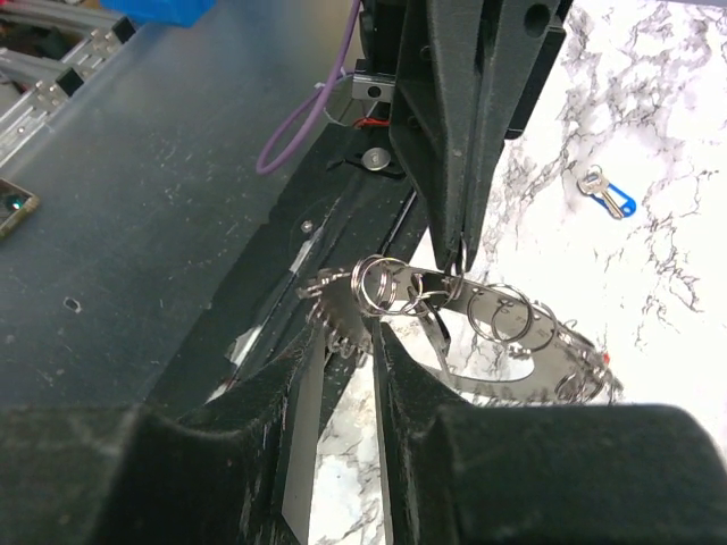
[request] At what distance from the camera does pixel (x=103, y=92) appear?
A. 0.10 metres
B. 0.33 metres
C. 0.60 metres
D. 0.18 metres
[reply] C. 0.60 metres
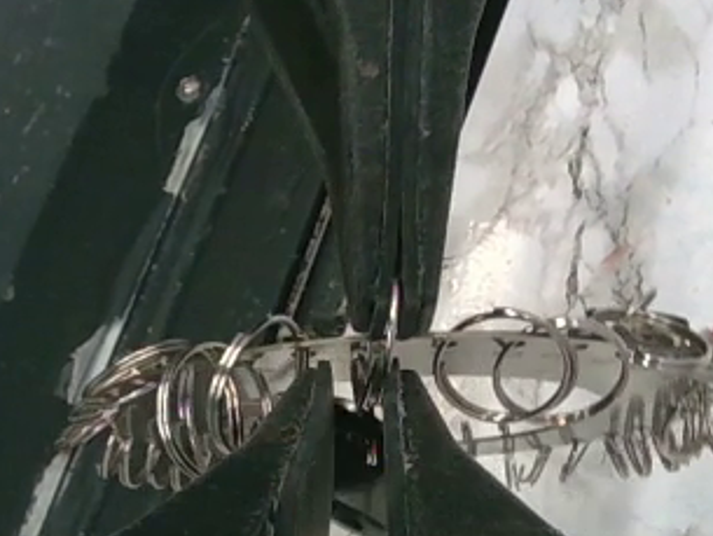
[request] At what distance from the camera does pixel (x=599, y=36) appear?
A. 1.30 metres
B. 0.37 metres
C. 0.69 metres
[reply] B. 0.37 metres
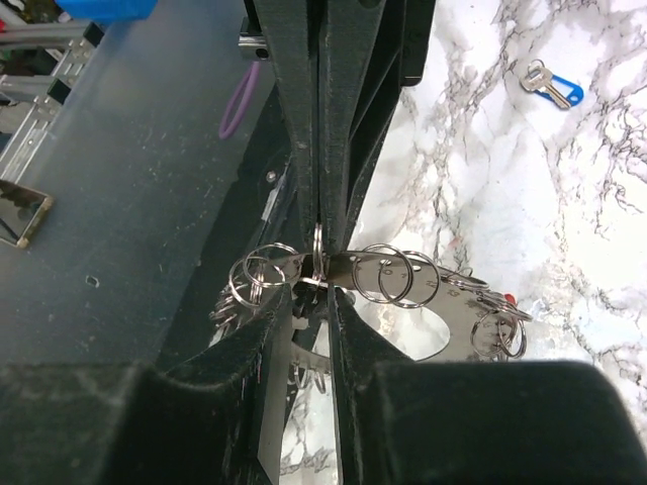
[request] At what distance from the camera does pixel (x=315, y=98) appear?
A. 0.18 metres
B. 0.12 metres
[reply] B. 0.12 metres
